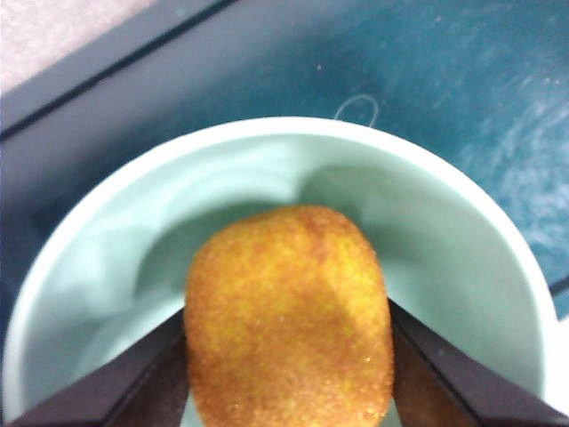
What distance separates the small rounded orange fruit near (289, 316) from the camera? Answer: 0.090 m
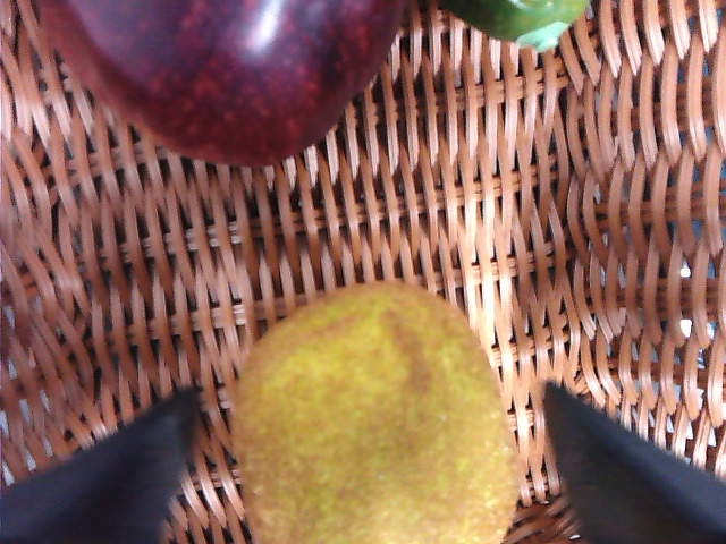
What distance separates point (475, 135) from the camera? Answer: 0.133 m
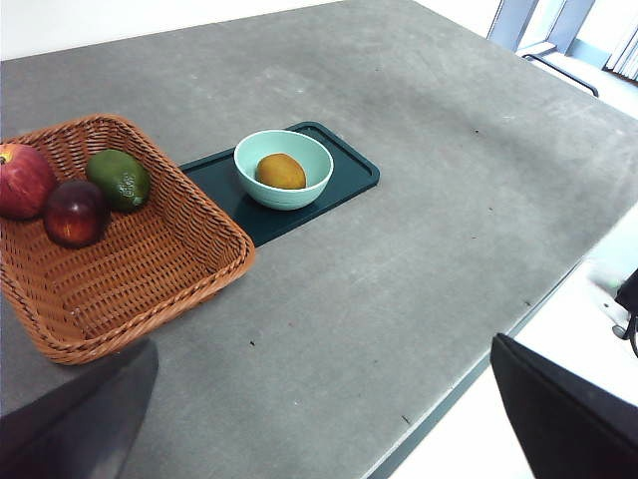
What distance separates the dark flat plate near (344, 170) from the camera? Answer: 0.640 m
